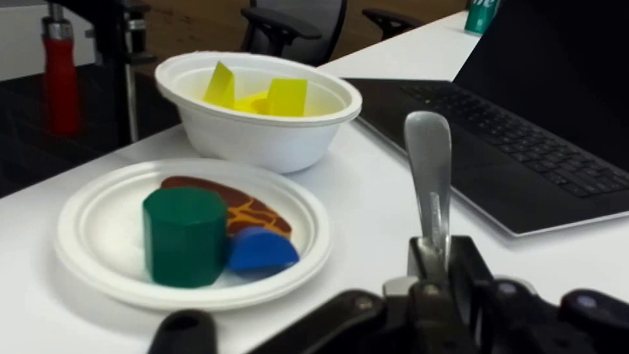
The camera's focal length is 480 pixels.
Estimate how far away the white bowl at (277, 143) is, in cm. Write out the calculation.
True size ≈ 12.4 cm
Edge pixels: (158, 87), (337, 128)
Size in the image = √((337 - 158)² + (128 - 87)²) = 184 px
Depth = focal length × true size / size in the image = 480 × 12.4 / 184 = 32.3 cm
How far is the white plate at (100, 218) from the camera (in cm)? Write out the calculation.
True size ≈ 14.4 cm
Edge pixels: (56, 234), (331, 234)
Size in the image = 331 - 56 = 275 px
Depth = focal length × true size / size in the image = 480 × 14.4 / 275 = 25.1 cm
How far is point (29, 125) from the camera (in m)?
1.892
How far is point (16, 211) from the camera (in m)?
0.275
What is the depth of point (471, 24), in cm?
119.9
